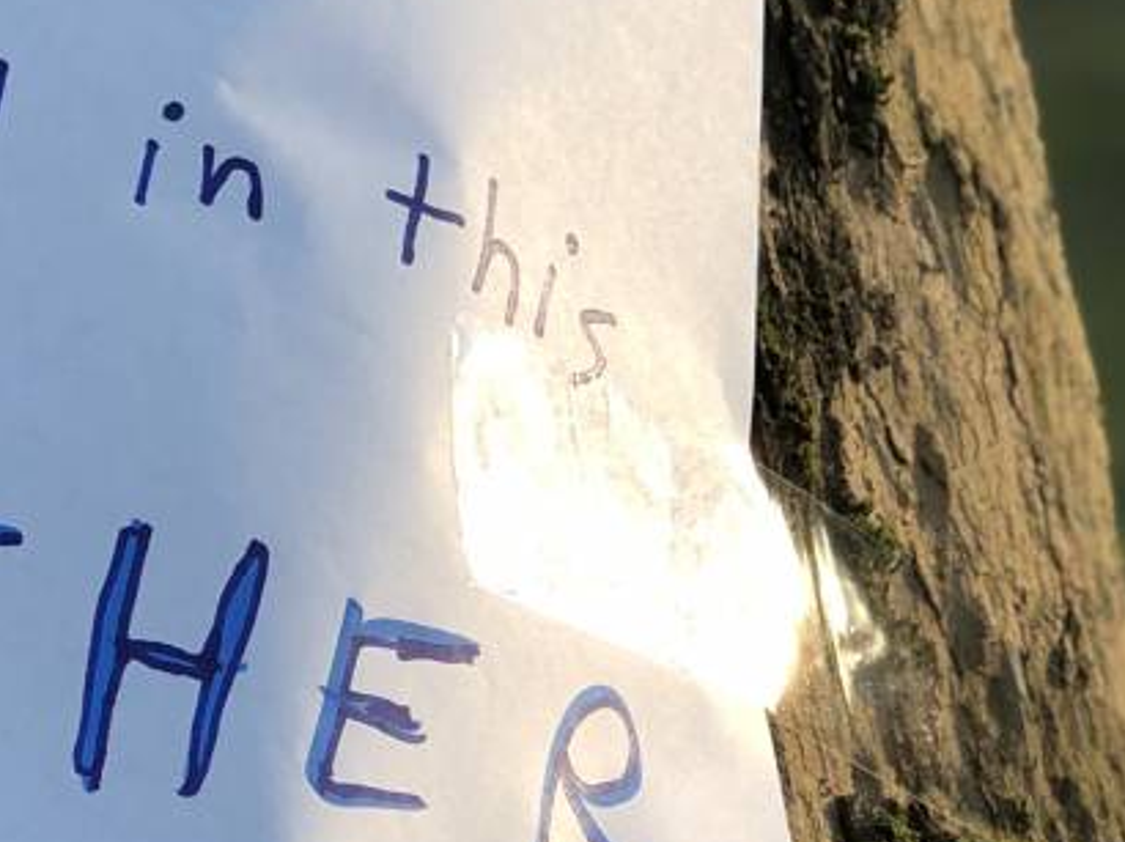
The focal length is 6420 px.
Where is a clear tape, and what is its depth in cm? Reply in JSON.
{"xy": [651, 530], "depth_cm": 85.4}
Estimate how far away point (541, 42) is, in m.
0.855
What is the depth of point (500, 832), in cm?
83.3
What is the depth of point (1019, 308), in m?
0.930
